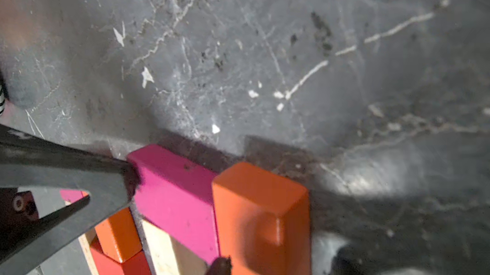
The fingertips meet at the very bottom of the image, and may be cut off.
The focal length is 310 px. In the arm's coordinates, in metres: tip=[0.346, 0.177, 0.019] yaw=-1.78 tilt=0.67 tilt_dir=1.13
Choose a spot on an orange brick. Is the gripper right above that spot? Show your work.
Orange brick: pixel (265, 226)
Spot straight below the gripper: (286, 273)
Gap right in the image ≈ -0.005 m
Gap up in the image ≈ 0.016 m
Image right, in the arm's axes = (cos(yaw), sin(yaw)) = (cos(-1.78), sin(-1.78)) = (-0.208, -0.978)
Image up, in the arm's axes = (-sin(yaw), cos(yaw)) = (0.978, -0.208)
Move = gap right · image right + gap up · image up = -0.005 · (-0.208, -0.978) + 0.016 · (0.978, -0.208) = (0.017, 0.002) m
New position = tip + move = (0.346, 0.177) + (0.017, 0.002) = (0.363, 0.179) m
Distance to move = √(0.017² + 0.002²) = 0.017 m
Lined up (within 0.02 m)? 0.017 < 0.02, so yes
